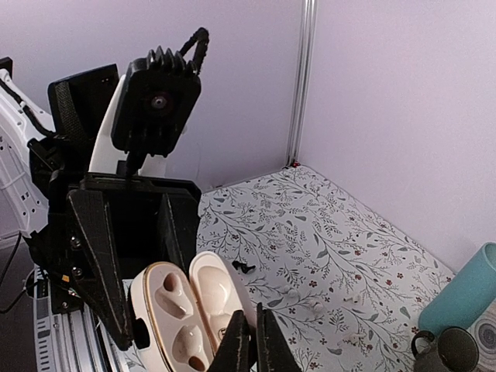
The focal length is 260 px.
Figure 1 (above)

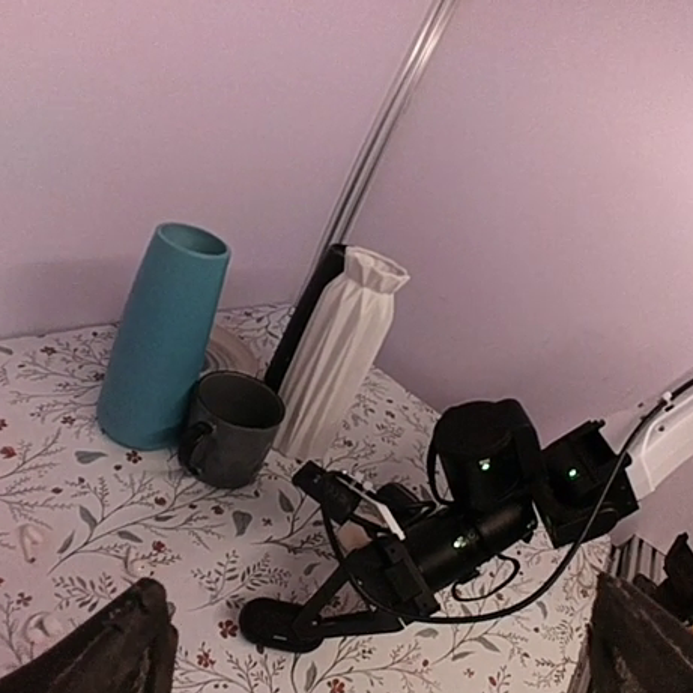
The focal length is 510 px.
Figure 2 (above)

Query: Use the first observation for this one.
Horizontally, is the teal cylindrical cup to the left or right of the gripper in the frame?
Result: right
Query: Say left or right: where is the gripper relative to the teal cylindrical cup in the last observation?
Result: right
